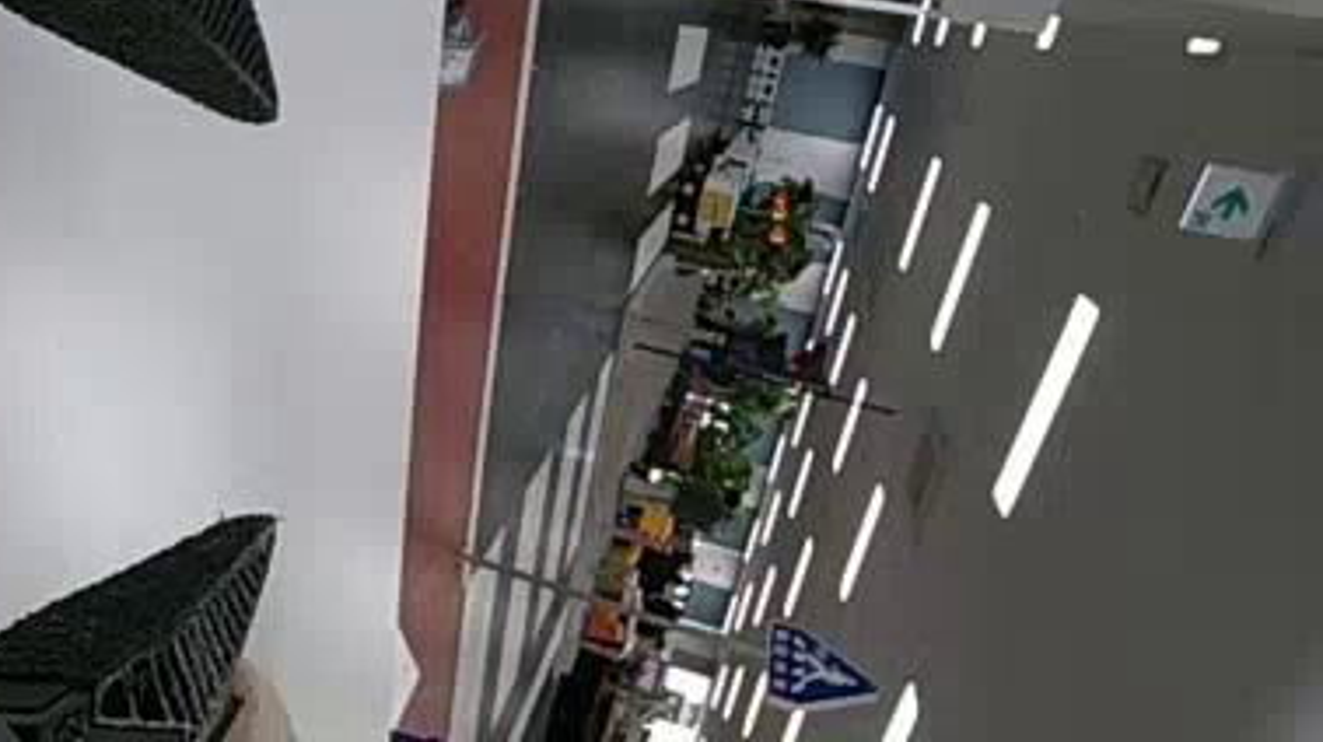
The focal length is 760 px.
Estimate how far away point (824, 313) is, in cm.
1164.5
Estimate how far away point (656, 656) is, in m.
9.149
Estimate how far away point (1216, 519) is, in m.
2.566
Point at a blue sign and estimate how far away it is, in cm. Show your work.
Position in the image: (810, 673)
Endpoints: (768, 668), (852, 668)
Span in the image = 852 - 768 = 84 px
Actual span: about 37.9 cm
Depth = focal length * actual span / span in the image = 760 * 37.9 / 84 = 342.9 cm
